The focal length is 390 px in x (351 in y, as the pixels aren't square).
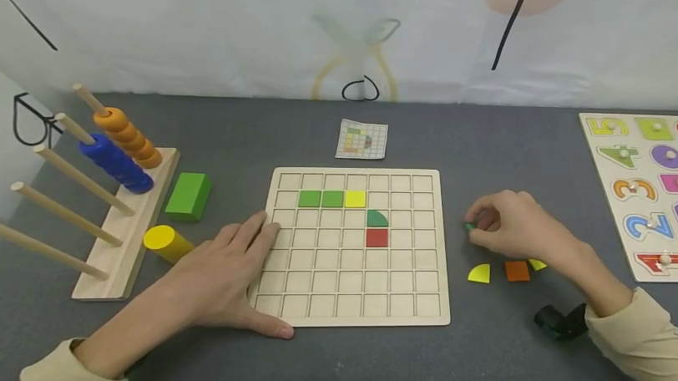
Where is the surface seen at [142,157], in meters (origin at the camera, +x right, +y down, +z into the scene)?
(-0.237, -0.046, 0.536)

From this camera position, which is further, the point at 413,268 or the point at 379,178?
the point at 379,178

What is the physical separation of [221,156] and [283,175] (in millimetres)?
97

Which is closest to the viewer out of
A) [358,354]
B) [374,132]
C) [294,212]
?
[358,354]

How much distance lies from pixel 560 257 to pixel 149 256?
44.4cm

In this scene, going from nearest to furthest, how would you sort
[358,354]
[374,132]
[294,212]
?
[358,354] < [294,212] < [374,132]

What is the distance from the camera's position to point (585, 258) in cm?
32.3

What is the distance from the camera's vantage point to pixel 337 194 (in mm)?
518

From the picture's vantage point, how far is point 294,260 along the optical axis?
47.6 cm

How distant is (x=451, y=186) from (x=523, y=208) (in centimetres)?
14.2

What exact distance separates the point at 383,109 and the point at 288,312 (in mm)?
349

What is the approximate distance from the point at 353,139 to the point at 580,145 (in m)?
0.34

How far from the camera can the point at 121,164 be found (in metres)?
0.48

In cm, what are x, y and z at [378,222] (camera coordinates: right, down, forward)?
(5.0, 4.4, 49.0)

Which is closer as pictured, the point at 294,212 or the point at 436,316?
the point at 436,316

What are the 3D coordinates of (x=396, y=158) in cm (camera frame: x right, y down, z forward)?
(8.2, -5.0, 54.6)

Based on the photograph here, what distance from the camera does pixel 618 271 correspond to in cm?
42.9

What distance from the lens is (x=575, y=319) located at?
0.35 metres

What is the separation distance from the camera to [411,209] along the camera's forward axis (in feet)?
1.63

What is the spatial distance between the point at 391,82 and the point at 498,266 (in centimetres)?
33.2

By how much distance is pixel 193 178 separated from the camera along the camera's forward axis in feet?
1.72

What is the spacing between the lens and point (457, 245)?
464mm

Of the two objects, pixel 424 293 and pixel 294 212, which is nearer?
pixel 424 293
